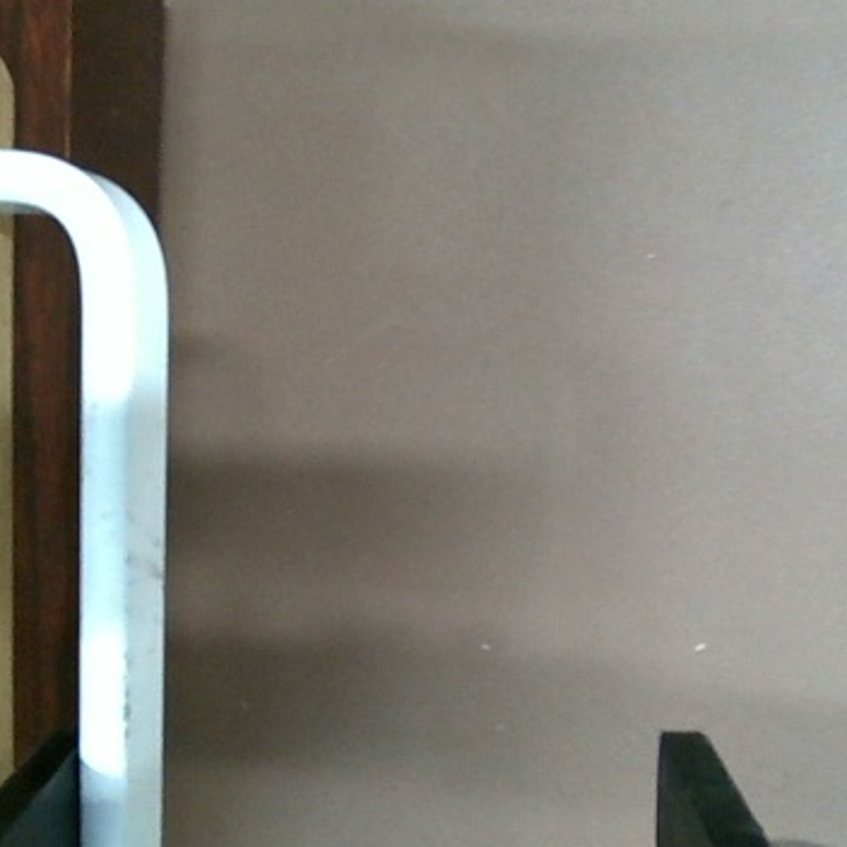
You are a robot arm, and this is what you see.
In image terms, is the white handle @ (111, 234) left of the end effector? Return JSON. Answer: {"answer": true}
